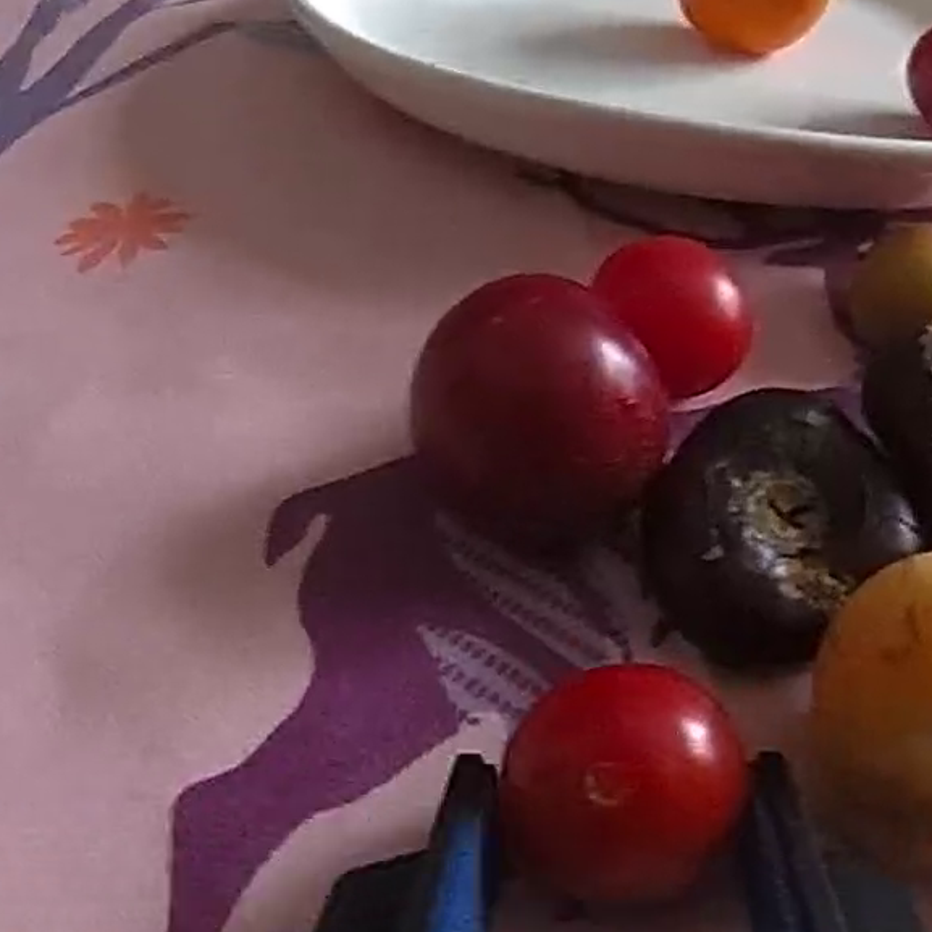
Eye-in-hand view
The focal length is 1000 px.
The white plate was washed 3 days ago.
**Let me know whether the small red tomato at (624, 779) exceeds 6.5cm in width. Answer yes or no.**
no

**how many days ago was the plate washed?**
The plate was washed 3 days ago.

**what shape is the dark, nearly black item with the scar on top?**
It's round and somewhat squat, like a flattened ball.

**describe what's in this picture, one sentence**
A gripper is positioned around a round red tomato-like item on a pinkish-purple patterned cloth, with other red, dark and orange-yellow produce nearby and a white plate behind.

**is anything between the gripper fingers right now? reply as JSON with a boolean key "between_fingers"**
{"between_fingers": true}

